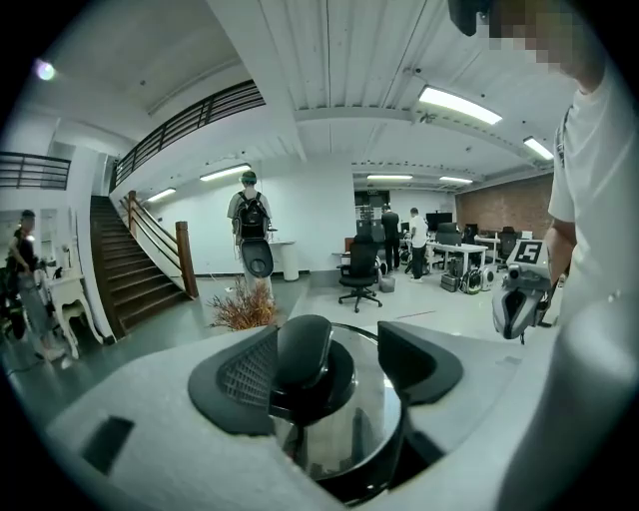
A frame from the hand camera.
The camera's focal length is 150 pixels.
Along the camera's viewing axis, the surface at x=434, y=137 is 204 centimeters out.
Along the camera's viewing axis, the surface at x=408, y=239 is 444 centimeters out.
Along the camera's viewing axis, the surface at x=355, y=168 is 358 centimeters out.
